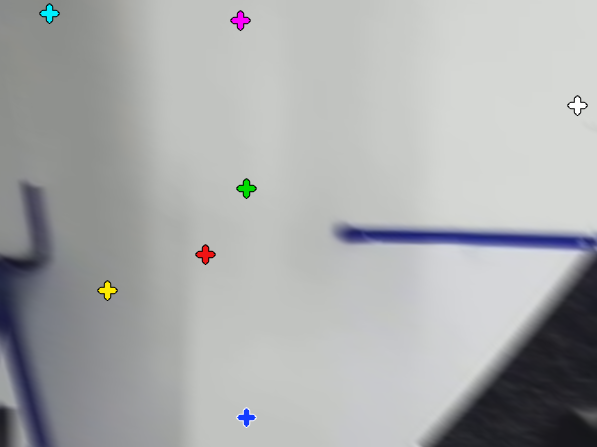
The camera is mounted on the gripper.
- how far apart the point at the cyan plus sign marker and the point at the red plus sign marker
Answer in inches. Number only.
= 3.3
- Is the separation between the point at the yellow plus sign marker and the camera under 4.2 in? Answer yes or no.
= No.
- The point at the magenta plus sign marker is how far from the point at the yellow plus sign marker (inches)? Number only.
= 3.2
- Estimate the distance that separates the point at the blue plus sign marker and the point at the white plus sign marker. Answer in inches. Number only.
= 4.3
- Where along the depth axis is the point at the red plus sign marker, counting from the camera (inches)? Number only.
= 10.3
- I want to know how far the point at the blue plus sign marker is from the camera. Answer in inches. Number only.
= 10.2
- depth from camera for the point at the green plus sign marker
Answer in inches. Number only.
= 10.3
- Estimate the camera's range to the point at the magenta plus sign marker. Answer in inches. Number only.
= 10.4
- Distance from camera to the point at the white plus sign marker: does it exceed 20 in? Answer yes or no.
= No.
